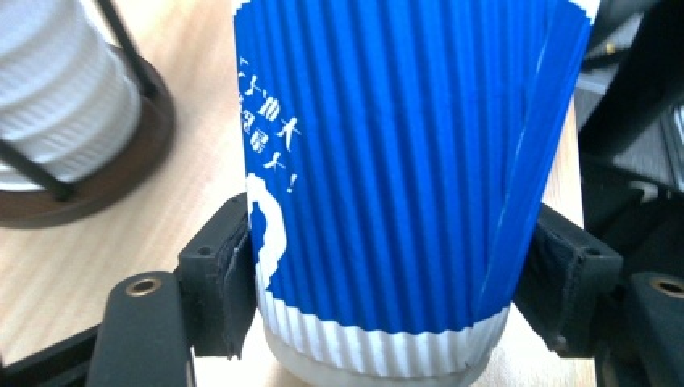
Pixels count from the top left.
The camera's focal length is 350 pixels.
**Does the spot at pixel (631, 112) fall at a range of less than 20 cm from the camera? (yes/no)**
no

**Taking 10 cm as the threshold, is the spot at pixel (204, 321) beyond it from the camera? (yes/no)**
no

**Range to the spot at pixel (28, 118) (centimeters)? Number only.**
12.2

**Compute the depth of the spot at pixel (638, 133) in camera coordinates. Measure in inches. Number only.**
15.4

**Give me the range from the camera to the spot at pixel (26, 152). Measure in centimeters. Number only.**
12.9

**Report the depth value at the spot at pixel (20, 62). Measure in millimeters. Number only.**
111

